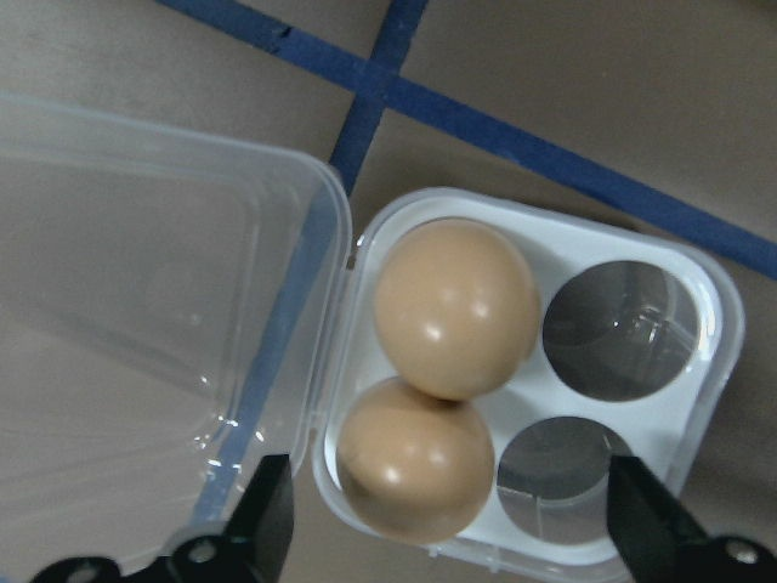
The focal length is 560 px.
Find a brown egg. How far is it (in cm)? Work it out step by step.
Position in the image: (414, 450)
Edges: (339, 438), (489, 492)
Apparent size = √((489 - 339)² + (492 - 438)²) = 159 px
Physical size ≈ 4.0 cm
Depth = focal length × physical size / apparent size = 560 × 4.0 / 159 = 14.1 cm
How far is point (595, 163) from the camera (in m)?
0.17
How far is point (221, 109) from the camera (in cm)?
17.6
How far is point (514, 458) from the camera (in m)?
0.18
